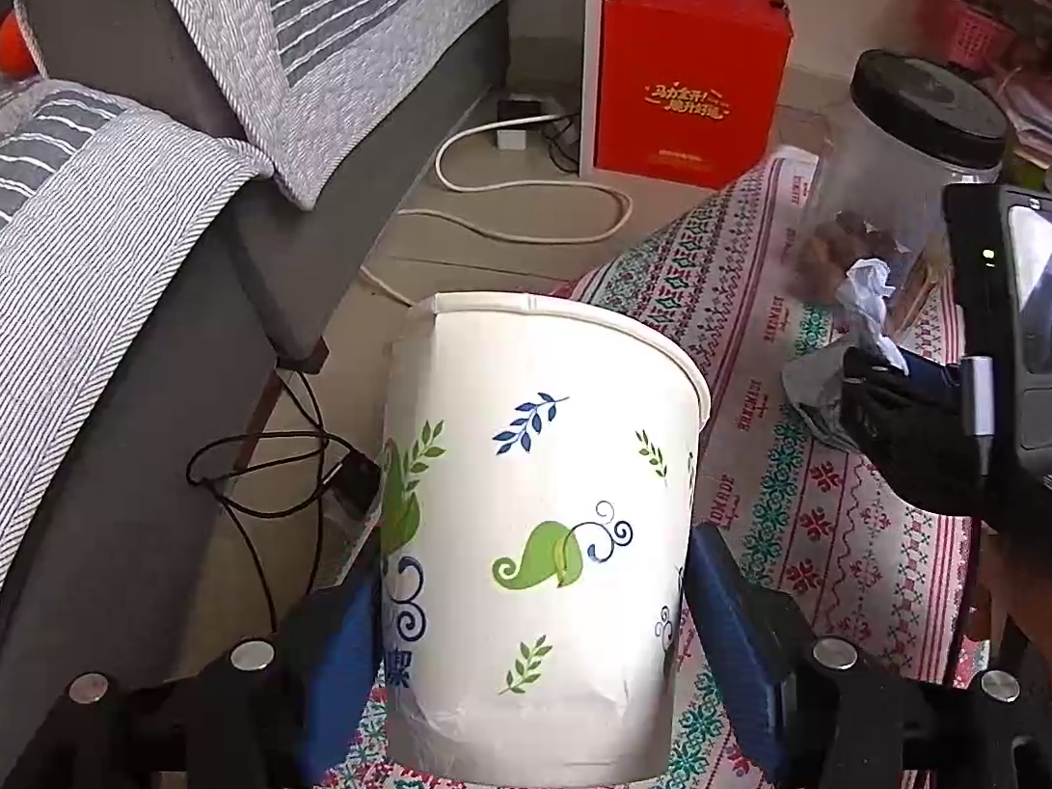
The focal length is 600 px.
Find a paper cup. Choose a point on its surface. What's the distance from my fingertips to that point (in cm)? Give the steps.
Where the fingertips would meet: at (543, 547), depth: about 13.1 cm
Paper cup: at (543, 426), depth: about 9.4 cm
Ahead = object depth - fingertip depth = 9.4 - 13.1 = -3.7 cm
Right of the fingertips: about 0.0 cm
Down from the fingertips: about -2.9 cm
Distance = sqrt(ahead^2 + right^2 + down^2) = sqrt((-3.7)^2 + 0.0^2 + (-2.9)^2) = 4.7 cm
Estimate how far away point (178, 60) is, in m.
0.316
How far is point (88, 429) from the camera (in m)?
0.318
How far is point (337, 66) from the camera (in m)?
0.499
